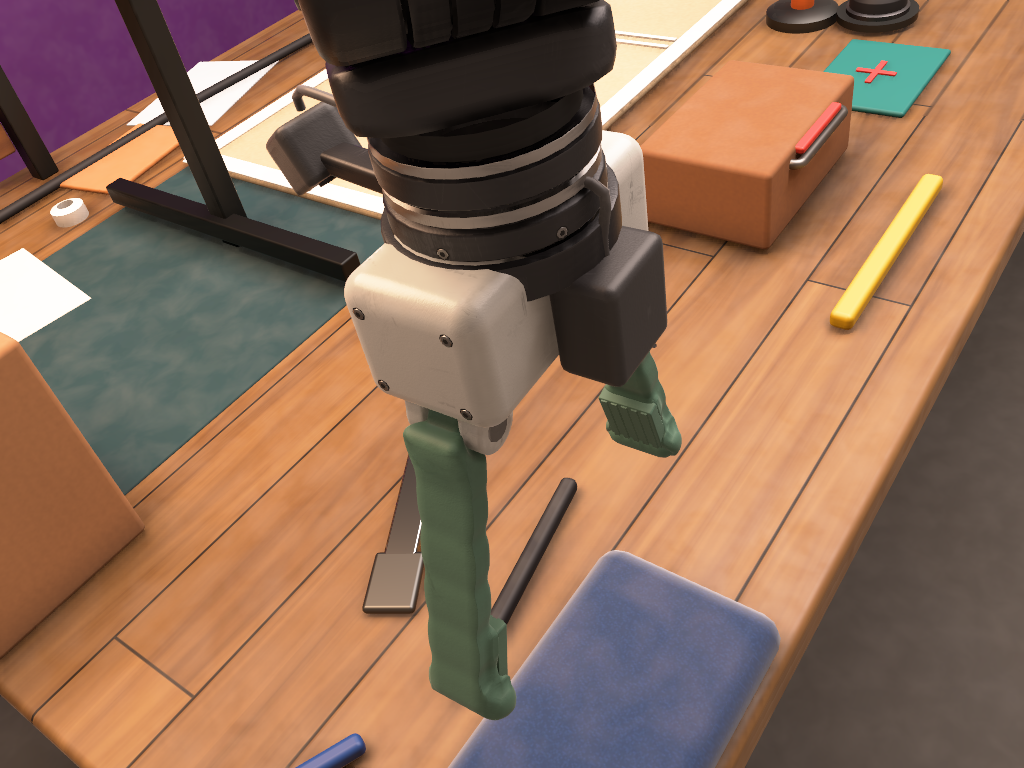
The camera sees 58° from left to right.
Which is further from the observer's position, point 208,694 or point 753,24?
point 753,24

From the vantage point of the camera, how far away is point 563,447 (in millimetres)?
793

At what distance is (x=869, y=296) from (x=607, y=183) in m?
0.668

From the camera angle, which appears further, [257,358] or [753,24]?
[753,24]

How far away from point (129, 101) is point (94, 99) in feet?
0.302

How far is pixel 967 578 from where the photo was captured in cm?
148.1

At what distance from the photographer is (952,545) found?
1.530 m

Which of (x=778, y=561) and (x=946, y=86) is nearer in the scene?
(x=778, y=561)

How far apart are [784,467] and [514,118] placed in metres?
0.527

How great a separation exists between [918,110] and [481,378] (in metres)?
1.041

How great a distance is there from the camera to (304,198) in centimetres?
117.9

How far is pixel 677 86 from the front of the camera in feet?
4.079

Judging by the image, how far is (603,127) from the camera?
1.174 metres

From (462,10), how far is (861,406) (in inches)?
25.79

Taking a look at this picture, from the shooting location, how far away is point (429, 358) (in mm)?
246

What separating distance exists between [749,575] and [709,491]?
8.4cm

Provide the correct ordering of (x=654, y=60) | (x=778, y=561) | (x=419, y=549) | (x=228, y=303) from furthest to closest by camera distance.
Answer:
(x=654, y=60) → (x=228, y=303) → (x=419, y=549) → (x=778, y=561)

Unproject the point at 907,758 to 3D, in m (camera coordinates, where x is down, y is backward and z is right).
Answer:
(0.527, -1.293, 0.557)

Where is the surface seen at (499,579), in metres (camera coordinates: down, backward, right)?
(0.150, -0.703, -0.010)

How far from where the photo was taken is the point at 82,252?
117.0 centimetres

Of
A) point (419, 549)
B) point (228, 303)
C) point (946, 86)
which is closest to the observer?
point (419, 549)

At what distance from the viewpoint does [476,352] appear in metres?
0.237

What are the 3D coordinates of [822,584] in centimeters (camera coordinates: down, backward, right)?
(14.3, -65.7, 22.2)
